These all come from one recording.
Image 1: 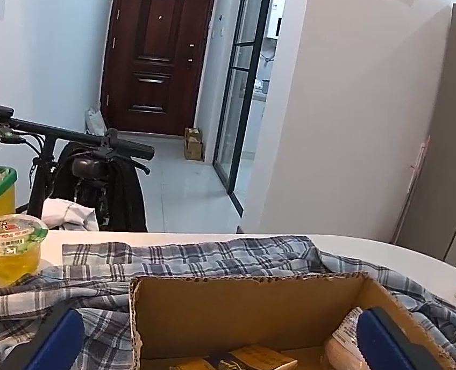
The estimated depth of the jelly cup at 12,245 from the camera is 0.28m.
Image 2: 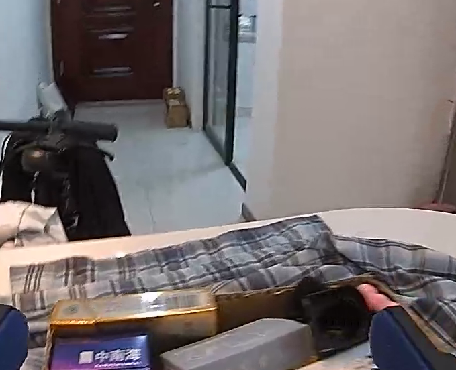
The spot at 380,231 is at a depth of 0.52m.
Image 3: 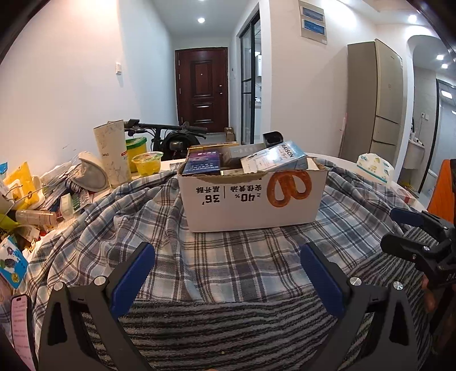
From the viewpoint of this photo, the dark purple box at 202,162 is 0.25m away.
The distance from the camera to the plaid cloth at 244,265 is 0.21m.
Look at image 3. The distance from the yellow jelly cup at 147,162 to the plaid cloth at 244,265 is 0.33m.
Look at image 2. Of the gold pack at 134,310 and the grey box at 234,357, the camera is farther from the gold pack.
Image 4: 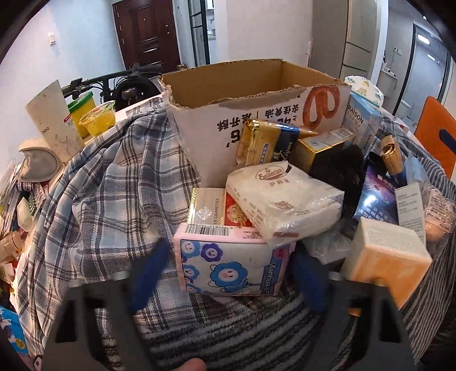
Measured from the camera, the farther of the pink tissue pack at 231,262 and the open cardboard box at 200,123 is the open cardboard box.
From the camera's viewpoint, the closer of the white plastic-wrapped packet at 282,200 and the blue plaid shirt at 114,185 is the white plastic-wrapped packet.
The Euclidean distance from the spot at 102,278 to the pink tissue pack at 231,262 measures 0.12m.
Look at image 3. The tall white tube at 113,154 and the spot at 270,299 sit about 0.43m from each other.
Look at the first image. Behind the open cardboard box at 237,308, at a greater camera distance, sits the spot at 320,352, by 0.04m.
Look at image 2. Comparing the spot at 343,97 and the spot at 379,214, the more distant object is the spot at 343,97.
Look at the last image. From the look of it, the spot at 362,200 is 0.11m from the camera.
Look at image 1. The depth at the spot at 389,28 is 1.42m.
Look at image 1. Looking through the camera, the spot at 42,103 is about 1.65m away.
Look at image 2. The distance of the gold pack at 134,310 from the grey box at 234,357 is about 0.07m.
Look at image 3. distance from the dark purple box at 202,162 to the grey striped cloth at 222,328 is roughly 0.21m
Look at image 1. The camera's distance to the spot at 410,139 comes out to 1.66m.
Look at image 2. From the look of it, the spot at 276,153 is 1.60m from the camera.
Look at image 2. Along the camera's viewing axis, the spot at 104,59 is 3.73m out.
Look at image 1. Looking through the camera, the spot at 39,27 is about 1.36m away.
